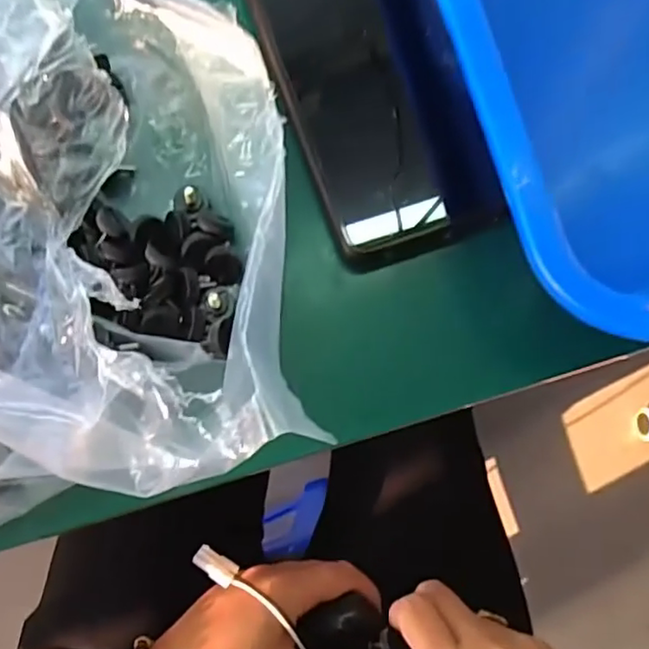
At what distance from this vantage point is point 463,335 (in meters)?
0.296

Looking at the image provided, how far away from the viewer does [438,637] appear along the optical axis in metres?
0.301

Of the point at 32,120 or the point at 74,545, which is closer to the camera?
the point at 32,120

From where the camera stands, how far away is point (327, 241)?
277mm

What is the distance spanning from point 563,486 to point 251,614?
32.04 inches

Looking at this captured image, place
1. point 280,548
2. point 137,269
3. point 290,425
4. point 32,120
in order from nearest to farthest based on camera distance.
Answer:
point 290,425 < point 32,120 < point 137,269 < point 280,548

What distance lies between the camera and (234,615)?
30.4cm

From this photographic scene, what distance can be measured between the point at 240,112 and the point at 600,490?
92.0cm

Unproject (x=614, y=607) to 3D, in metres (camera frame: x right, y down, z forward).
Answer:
(0.422, 0.426, 0.934)

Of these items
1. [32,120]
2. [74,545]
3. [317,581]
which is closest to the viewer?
[32,120]

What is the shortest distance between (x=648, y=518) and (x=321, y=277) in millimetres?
923

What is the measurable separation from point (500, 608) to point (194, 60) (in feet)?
1.386

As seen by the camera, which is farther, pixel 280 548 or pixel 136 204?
pixel 280 548

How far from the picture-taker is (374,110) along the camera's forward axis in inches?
11.62

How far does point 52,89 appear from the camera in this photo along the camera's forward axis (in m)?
0.231

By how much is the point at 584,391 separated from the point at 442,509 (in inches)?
24.61

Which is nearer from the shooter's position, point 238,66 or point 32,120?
point 32,120

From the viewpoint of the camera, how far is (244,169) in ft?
0.892

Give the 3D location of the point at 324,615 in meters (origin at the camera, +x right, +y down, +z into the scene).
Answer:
(0.000, 0.165, 0.327)

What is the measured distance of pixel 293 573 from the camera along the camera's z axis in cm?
33.1

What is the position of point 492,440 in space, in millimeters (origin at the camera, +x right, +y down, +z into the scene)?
(260, 193, 1015)

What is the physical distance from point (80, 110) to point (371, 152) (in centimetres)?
12.4

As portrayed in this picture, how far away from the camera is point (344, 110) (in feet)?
0.953
